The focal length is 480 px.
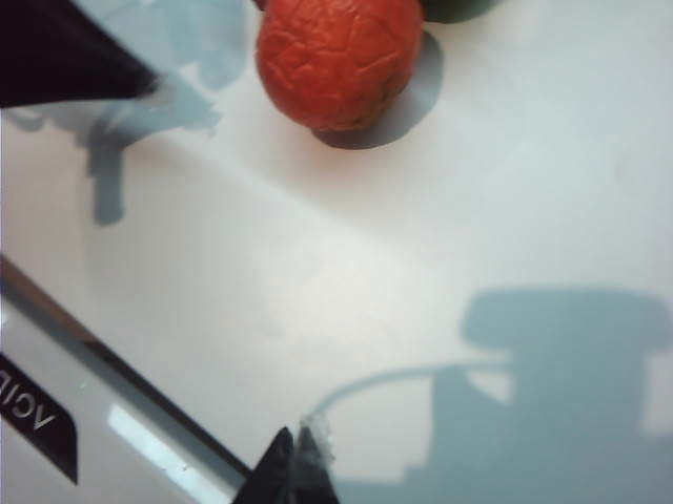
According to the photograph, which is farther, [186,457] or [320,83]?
[186,457]

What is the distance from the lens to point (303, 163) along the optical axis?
25.7cm

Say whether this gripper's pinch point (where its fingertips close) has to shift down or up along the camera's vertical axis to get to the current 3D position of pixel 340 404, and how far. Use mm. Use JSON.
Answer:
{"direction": "down", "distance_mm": 39}

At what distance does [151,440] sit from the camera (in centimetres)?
25.4

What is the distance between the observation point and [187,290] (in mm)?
260

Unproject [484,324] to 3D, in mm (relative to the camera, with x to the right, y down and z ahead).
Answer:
(67, 35, 226)

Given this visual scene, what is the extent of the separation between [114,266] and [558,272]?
0.770 ft

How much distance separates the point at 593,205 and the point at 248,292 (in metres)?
0.174

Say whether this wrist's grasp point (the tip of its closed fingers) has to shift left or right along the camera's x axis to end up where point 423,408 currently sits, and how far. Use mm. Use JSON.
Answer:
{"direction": "right", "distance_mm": 47}

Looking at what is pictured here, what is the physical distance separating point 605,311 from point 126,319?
0.243 m

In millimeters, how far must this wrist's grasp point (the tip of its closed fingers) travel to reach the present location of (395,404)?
143

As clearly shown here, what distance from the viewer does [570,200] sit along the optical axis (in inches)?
8.90

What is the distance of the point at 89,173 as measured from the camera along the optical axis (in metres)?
0.284

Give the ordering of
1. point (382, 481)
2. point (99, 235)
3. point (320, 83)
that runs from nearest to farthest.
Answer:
point (320, 83)
point (382, 481)
point (99, 235)

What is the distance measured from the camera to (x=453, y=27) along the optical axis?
0.250 meters

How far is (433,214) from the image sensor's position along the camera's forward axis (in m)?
0.238

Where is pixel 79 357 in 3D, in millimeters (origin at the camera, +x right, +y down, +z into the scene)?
(-146, 60, 267)

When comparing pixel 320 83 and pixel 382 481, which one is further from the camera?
pixel 382 481

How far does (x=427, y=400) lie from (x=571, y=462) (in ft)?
0.216

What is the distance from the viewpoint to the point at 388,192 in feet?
0.803

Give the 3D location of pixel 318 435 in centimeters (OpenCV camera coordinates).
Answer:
(-1.2, 9.1, 23.5)

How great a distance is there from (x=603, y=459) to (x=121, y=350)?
243 mm

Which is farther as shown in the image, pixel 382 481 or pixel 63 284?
pixel 63 284

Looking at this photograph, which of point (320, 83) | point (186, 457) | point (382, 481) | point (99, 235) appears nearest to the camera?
point (320, 83)

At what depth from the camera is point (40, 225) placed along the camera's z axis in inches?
11.27

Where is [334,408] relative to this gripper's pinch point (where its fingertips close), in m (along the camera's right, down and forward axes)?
(0.005, 0.041, 0.139)

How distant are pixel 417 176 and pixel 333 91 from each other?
67mm
